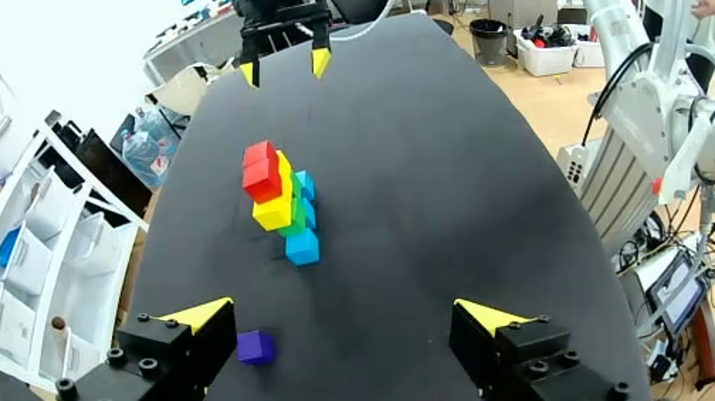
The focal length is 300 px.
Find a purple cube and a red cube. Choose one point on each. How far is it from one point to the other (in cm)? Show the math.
Purple cube: at (253, 345), depth ≈ 27.2 cm
Red cube: at (263, 174), depth ≈ 28.7 cm
Gap across the image ≈ 17.6 cm
Depth gap = 28.7 - 27.2 = 1.5 cm
Distance = sqrt(gap across the image^2 + depth gap^2) = sqrt(17.6^2 + 1.5^2) = 17.7 cm
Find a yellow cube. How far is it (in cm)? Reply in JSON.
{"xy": [275, 213], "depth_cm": 29.9}
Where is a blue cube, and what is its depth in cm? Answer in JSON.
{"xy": [301, 248], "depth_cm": 32.9}
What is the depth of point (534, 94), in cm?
144.6
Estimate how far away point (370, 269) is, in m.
0.322
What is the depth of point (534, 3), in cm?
135.2
